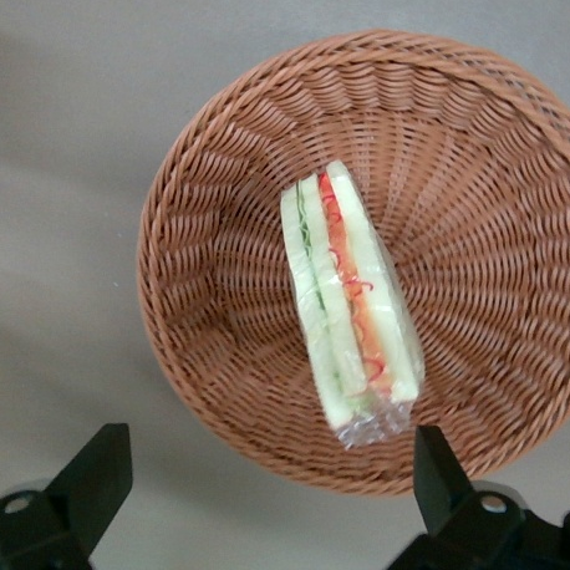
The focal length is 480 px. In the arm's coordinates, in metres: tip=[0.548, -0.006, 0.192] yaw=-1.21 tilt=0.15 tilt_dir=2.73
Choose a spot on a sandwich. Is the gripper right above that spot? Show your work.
Sandwich: at (350, 303)
Going straight down, the gripper lands at: (305, 332)
Error right in the picture ~ 0.023 m
Error up in the picture ~ 0.015 m
Picture right, in the arm's axes = (cos(yaw), sin(yaw)) = (cos(-1.21), sin(-1.21)) = (0.353, -0.936)
Picture up, in the arm's axes = (-sin(yaw), cos(yaw)) = (0.936, 0.353)
Move = error right * picture right + error up * picture up = 0.023 * (0.353, -0.936) + 0.015 * (0.936, 0.353) = (0.022, -0.016) m
New position = tip + move = (0.548, -0.006) + (0.022, -0.016) = (0.570, -0.022) m
Length of the move = sqrt(0.022**2 + (-0.016)**2) = 0.027 m
Lined up (within 0.02 m)? 0.027 >= 0.02, so no
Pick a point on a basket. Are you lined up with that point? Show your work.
Basket: at (508, 161)
Going straight down, the gripper lands at: (305, 332)
Error right in the picture ~ 0.118 m
Error up in the picture ~ 0.083 m
Picture right, in the arm's axes = (cos(yaw), sin(yaw)) = (cos(-1.21), sin(-1.21)) = (0.353, -0.936)
Picture up, in the arm's axes = (-sin(yaw), cos(yaw)) = (0.936, 0.353)
Move = error right * picture right + error up * picture up = 0.118 * (0.353, -0.936) + 0.083 * (0.936, 0.353) = (0.119, -0.081) m
New position = tip + move = (0.548, -0.006) + (0.119, -0.081) = (0.667, -0.087) m
Length of the move = sqrt(0.119**2 + (-0.081)**2) = 0.144 m
Lined up (within 0.02 m)? 0.144 >= 0.02, so no
